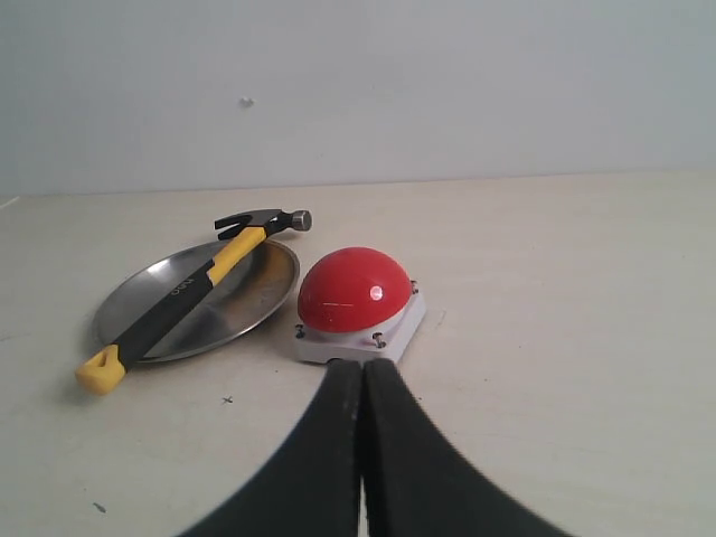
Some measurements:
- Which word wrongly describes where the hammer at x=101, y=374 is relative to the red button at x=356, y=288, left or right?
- right
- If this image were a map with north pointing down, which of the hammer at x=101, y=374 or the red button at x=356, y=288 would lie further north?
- the hammer
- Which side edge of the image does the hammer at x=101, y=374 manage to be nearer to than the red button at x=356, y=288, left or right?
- left
